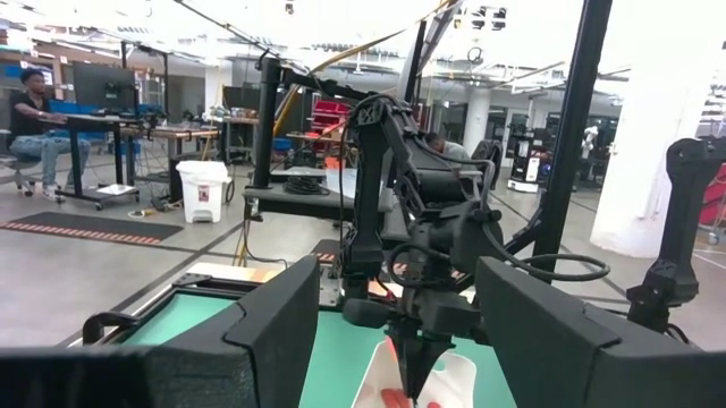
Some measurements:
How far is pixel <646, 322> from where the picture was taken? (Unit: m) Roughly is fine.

0.74 m

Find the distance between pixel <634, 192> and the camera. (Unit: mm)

3770 mm

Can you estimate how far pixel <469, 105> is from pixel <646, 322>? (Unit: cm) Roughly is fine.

496 cm

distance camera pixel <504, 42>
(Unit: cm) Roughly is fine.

489 cm

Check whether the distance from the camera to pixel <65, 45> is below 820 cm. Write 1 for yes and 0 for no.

1

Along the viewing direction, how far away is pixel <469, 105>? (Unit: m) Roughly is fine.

5.31 m

